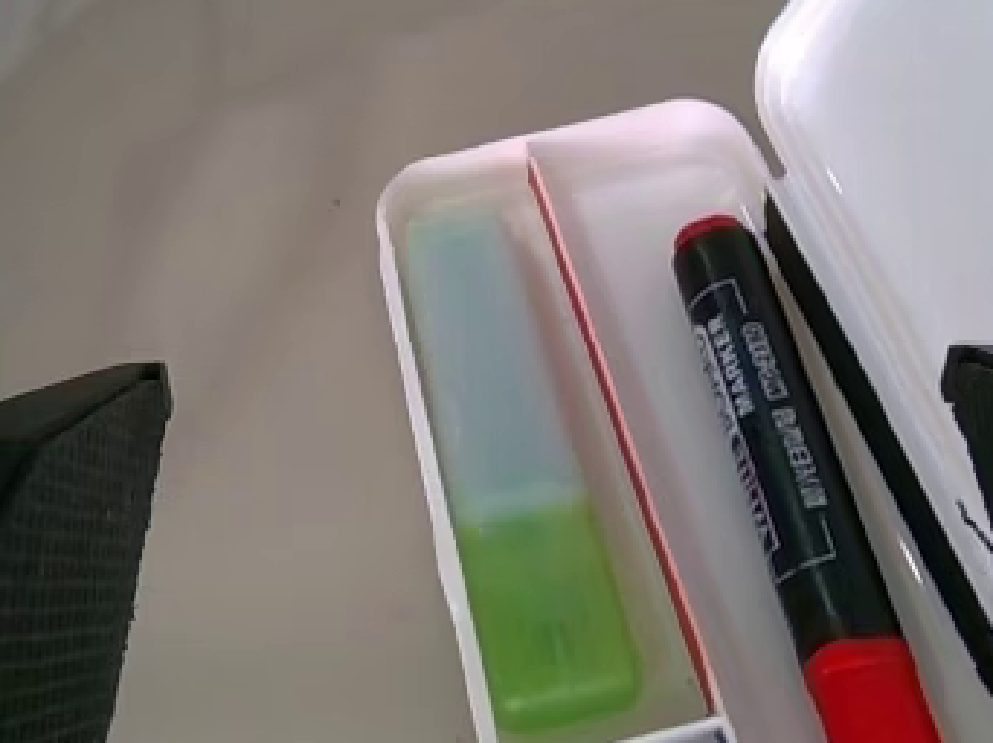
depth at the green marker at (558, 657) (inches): 7.6
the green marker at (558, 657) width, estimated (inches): 1.0
